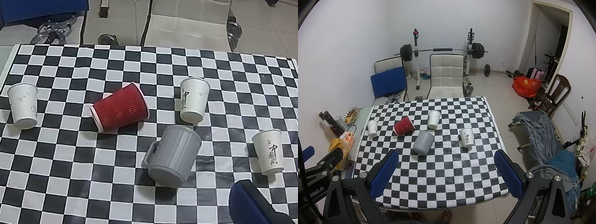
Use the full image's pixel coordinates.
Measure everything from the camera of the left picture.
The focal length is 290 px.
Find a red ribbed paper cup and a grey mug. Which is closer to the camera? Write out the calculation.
Red ribbed paper cup: pixel (120, 107), depth ≈ 64.6 cm
Grey mug: pixel (173, 155), depth ≈ 56.0 cm
Depths: 56.0 < 64.6
Answer: grey mug
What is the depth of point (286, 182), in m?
0.589
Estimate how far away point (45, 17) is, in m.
1.486
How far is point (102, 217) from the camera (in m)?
0.559
